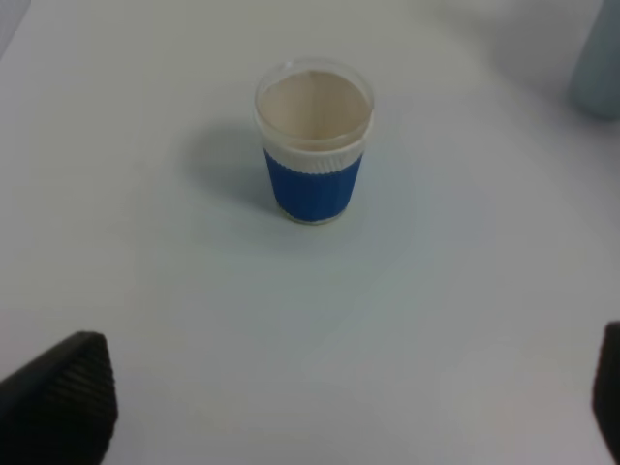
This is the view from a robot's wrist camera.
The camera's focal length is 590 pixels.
direct distance point (x=211, y=179)–the blue-and-white cup at (x=312, y=145) (metres) = 0.129
depth to point (x=419, y=234) (metres) = 0.420
the blue-and-white cup at (x=312, y=145) depth value (metres) = 0.348
point (x=211, y=179) camera distance (metres) = 0.452
